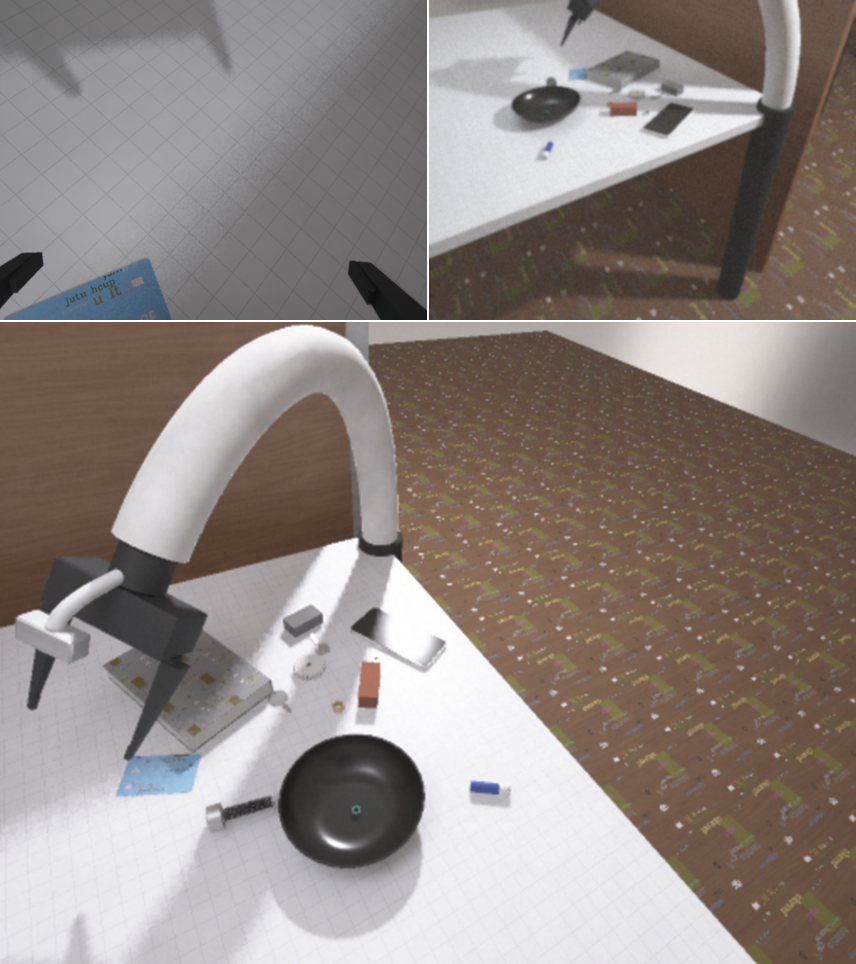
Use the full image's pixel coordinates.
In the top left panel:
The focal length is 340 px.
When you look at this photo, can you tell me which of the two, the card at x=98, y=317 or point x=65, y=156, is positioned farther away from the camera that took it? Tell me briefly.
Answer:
Point x=65, y=156, by depth.
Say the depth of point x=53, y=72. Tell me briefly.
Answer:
I'd say 9.8 in.
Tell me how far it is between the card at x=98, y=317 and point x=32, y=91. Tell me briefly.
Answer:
They're about 6.4 in apart.
